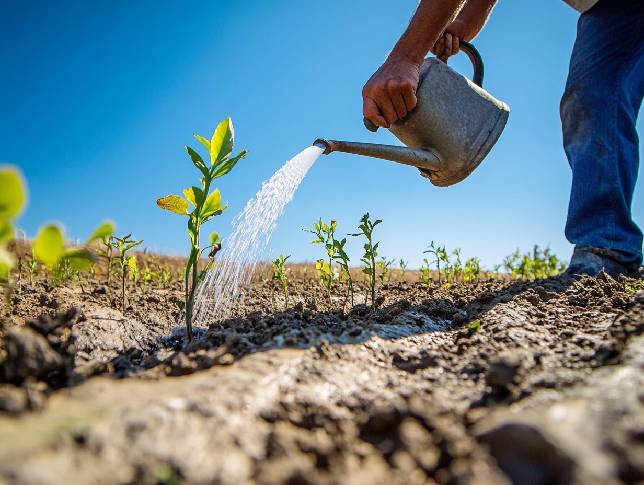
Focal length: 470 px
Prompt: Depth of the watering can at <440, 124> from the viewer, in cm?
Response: 78.8 centimetres

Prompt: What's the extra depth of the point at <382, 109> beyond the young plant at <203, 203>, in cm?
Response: 26.5 centimetres

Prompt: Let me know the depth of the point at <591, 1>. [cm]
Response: 84.8 centimetres

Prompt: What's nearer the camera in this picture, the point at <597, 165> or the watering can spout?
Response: the watering can spout

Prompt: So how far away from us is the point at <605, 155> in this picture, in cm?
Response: 84.1 centimetres

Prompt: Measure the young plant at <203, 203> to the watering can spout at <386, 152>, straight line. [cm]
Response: 32.5 centimetres

